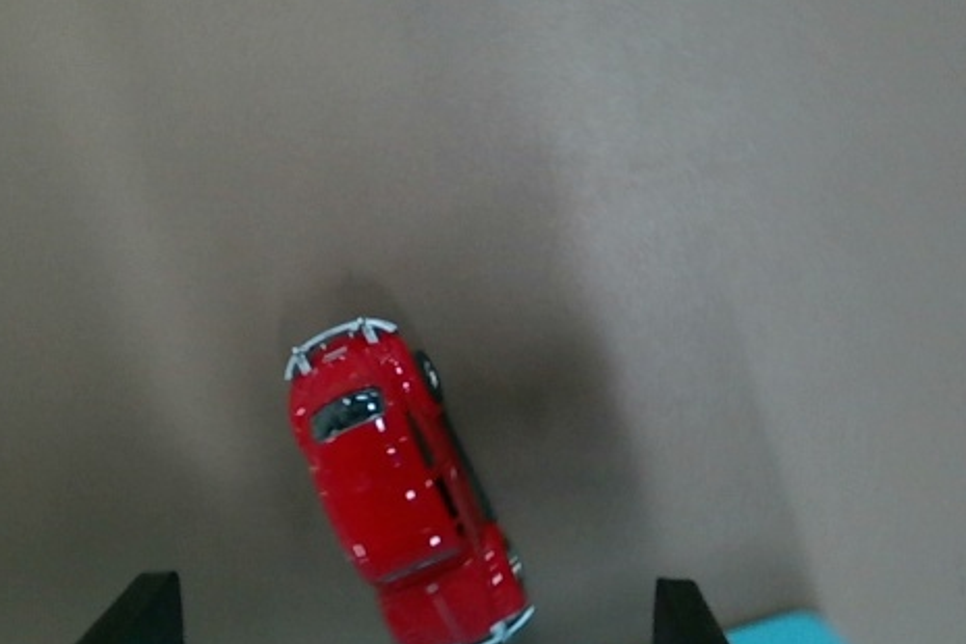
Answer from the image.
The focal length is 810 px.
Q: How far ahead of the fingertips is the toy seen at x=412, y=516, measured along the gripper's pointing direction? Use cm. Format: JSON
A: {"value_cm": 7.2}
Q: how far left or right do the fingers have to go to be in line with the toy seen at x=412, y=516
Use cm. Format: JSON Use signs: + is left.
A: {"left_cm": 0.8}
